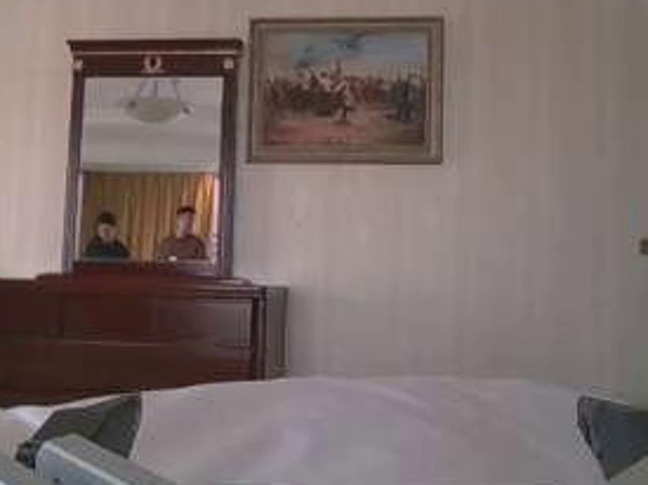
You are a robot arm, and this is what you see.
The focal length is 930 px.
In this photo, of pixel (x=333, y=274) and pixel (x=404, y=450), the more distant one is pixel (x=333, y=274).
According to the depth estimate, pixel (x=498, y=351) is 3.65 metres from the camera.
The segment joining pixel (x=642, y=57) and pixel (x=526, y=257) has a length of 0.92 metres.
